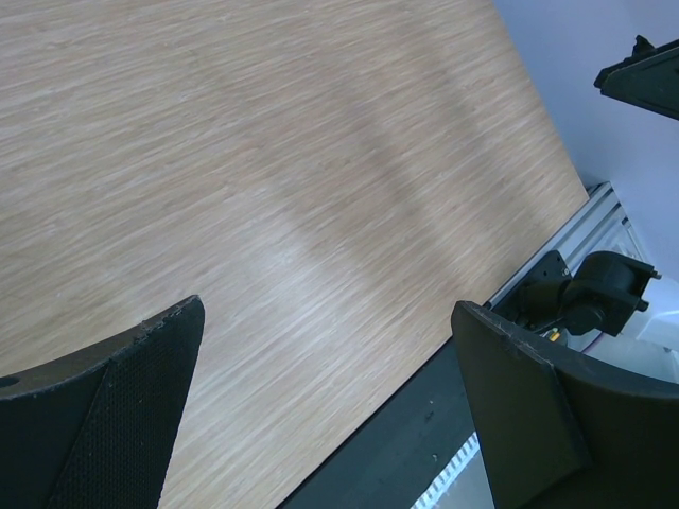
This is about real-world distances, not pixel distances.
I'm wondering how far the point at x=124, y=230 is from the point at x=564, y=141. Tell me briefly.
Close to 709 mm.
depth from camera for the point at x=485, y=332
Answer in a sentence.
I'd say 120 mm.
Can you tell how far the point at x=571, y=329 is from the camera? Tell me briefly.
Approximately 496 mm.
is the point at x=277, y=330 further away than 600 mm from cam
No
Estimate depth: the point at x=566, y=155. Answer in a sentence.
It's 675 mm away.
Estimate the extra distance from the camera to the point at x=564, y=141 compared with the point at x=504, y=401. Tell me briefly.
616 mm, approximately.
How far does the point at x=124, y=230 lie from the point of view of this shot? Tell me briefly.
361 mm, roughly.
